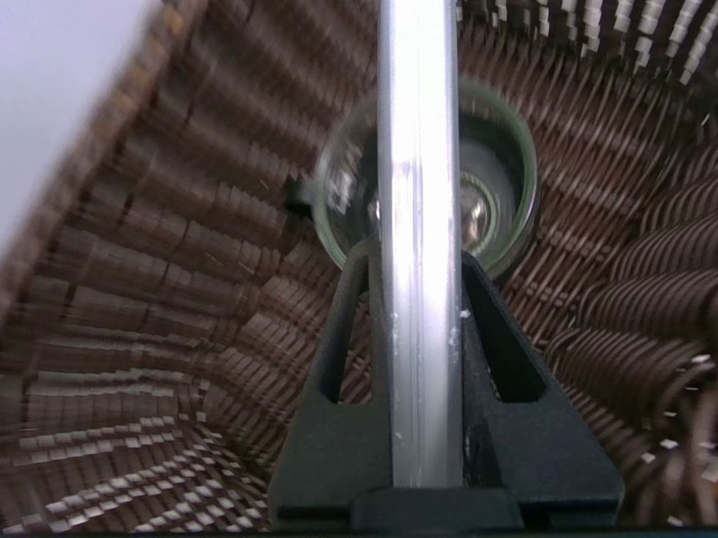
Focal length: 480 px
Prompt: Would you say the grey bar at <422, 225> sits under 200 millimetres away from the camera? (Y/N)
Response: Y

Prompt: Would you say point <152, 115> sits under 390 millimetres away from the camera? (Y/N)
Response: Y

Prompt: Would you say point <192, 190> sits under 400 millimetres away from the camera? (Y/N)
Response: Y

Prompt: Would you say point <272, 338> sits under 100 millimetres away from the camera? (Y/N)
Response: N

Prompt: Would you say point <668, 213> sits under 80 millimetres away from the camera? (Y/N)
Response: N

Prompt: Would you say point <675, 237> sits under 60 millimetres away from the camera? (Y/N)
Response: N

